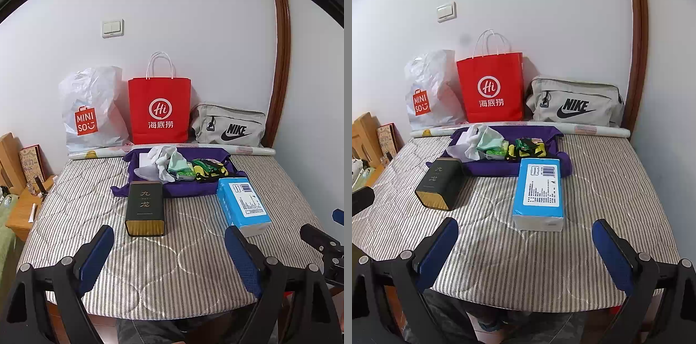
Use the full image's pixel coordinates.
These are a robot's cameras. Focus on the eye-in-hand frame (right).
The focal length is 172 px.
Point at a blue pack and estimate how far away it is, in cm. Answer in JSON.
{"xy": [539, 190], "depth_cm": 32.2}
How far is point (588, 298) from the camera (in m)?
0.216
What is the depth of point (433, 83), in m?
0.507
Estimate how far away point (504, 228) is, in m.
0.329
